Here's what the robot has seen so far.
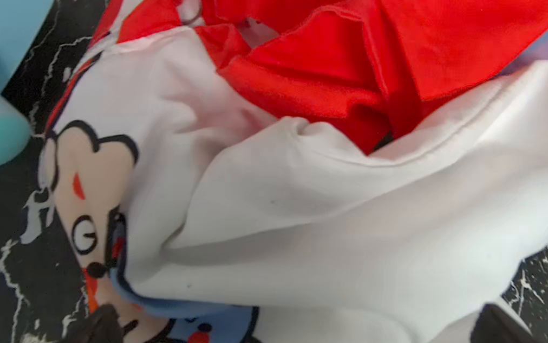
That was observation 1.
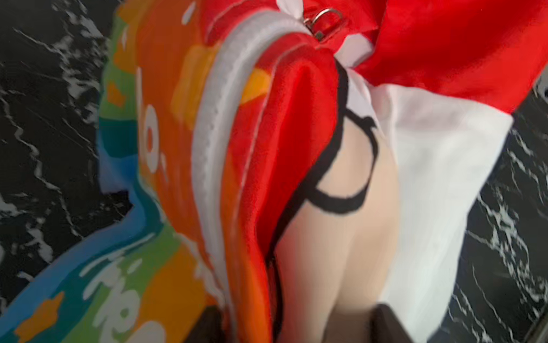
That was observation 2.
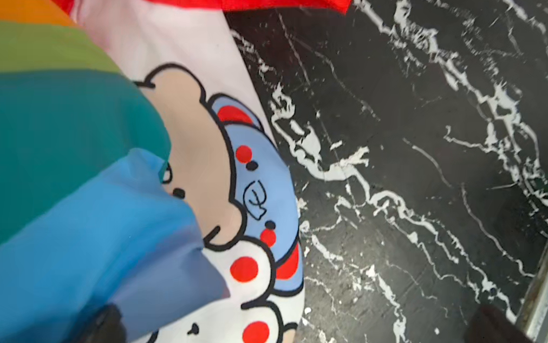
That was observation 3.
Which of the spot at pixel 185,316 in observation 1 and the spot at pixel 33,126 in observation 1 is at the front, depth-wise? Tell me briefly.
The spot at pixel 185,316 in observation 1, I think.
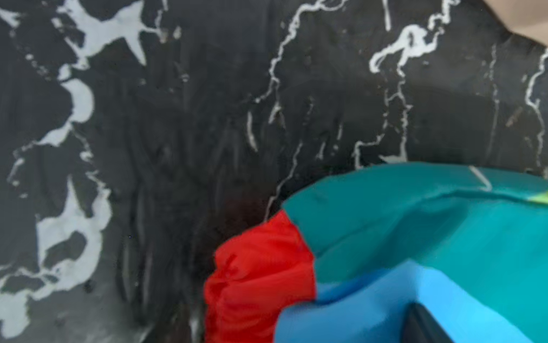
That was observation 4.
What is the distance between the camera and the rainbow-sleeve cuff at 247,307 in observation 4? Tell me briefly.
It's 8.6 centimetres away.
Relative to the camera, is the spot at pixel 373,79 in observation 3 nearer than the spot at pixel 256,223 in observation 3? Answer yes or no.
no
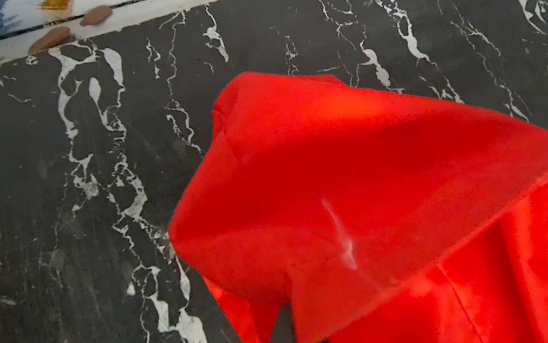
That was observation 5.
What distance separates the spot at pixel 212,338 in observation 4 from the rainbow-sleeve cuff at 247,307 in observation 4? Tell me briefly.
1.1 centimetres or so.
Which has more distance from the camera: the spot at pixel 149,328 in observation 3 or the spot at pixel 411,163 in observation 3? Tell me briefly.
It's the spot at pixel 411,163 in observation 3.
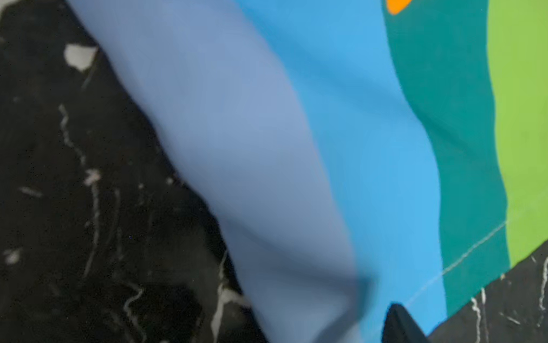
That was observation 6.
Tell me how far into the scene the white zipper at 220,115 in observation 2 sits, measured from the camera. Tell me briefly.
Somewhere near 8.5 centimetres.
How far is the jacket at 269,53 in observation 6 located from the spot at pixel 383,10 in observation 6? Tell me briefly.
That's roughly 3.5 centimetres.
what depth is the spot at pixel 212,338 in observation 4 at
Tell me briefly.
About 9.0 centimetres from the camera.
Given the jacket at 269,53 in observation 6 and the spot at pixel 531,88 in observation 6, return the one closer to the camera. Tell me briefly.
The jacket at 269,53 in observation 6 is in front.
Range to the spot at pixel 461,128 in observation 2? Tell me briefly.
I'd estimate 14.1 centimetres.
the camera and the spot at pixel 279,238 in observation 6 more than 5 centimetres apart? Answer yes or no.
yes
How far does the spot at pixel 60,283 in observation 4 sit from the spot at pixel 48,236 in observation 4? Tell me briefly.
Close to 1.2 centimetres.
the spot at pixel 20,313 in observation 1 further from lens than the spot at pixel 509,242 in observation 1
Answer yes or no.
yes
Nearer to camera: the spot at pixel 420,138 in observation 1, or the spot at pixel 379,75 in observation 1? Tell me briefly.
That's the spot at pixel 420,138 in observation 1.
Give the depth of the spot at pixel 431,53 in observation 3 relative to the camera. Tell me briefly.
Looks like 28.2 centimetres.
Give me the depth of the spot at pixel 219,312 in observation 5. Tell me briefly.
Roughly 20.1 centimetres.
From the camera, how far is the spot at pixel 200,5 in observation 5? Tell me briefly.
Around 24.2 centimetres.
